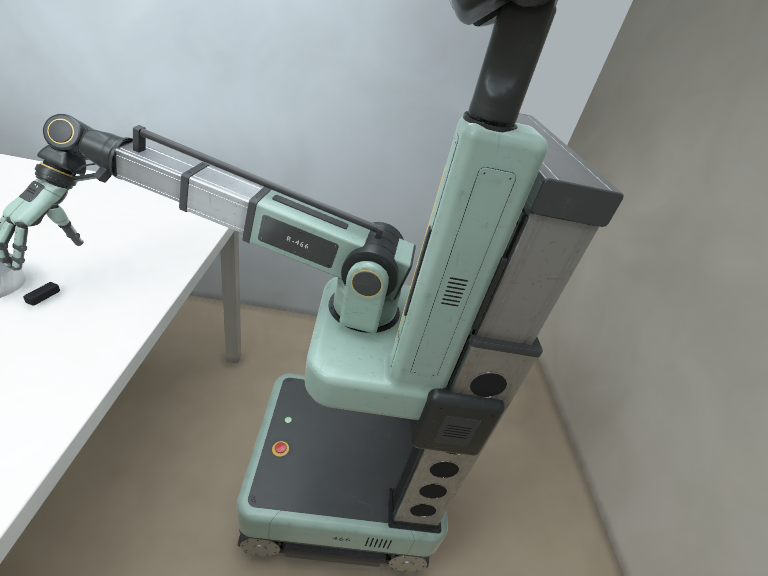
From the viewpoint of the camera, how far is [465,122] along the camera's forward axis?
1.644 feet

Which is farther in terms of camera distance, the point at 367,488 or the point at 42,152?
the point at 367,488

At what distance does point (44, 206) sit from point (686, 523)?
1731mm

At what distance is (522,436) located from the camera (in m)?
1.676

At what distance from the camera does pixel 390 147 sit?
153.1cm

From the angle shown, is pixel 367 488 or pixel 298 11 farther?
pixel 298 11

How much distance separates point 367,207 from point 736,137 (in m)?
1.217

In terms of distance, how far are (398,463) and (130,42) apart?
1627 millimetres

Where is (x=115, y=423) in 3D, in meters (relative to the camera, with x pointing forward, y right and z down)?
(1.387, -0.929, 0.469)

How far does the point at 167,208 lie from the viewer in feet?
3.957

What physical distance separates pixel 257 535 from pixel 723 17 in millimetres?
2101

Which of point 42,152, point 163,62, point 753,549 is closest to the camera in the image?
point 42,152

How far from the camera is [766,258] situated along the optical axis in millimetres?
1031

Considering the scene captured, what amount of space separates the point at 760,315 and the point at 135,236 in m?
1.632

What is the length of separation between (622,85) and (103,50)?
2058mm

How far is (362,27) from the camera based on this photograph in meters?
1.308

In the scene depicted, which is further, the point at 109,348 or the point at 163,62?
the point at 163,62

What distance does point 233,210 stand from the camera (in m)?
0.770

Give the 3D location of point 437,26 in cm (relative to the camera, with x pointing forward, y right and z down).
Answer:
(130.1, 17.4, -84.9)

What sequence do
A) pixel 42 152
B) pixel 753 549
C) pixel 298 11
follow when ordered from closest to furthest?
pixel 42 152, pixel 753 549, pixel 298 11

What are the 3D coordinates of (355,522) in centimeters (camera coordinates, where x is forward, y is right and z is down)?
(103.4, -7.4, 60.5)

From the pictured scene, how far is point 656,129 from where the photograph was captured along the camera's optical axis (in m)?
1.515

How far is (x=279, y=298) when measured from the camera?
1.972 meters
